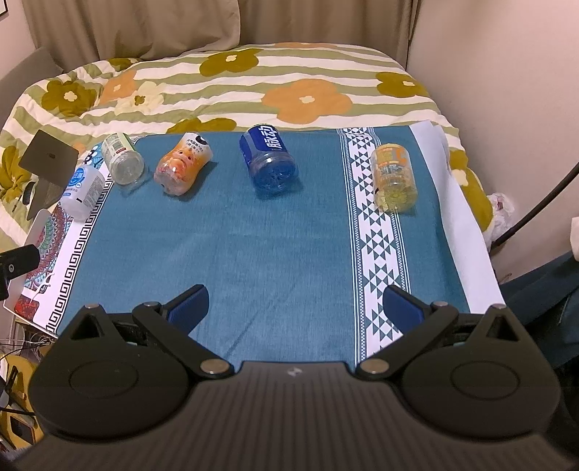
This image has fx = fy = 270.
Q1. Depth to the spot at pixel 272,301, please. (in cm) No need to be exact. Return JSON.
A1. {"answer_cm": 30}

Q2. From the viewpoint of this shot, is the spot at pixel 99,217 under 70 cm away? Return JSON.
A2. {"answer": true}

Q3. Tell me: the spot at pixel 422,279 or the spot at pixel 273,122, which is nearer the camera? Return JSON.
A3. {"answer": "spot at pixel 422,279"}

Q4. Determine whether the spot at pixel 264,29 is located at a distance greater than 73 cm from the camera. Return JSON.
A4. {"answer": true}

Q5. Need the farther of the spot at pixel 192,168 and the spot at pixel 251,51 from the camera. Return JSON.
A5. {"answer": "spot at pixel 251,51"}

